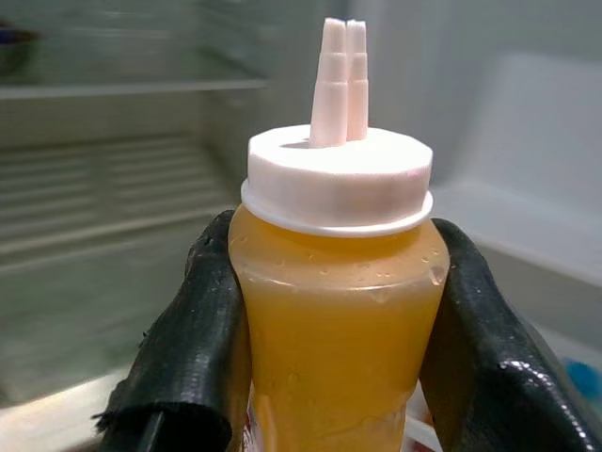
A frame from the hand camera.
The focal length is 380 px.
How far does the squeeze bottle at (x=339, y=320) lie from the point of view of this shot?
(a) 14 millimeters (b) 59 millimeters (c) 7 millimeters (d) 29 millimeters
b
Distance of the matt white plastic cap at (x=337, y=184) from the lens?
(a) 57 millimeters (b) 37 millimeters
a
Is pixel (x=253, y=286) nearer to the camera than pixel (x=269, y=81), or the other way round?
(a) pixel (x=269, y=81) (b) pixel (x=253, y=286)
b
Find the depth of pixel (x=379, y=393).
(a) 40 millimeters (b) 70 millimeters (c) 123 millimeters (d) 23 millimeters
b
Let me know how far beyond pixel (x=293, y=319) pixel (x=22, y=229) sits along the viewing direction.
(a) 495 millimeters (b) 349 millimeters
b
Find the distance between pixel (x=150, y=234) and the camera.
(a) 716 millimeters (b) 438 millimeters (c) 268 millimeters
b
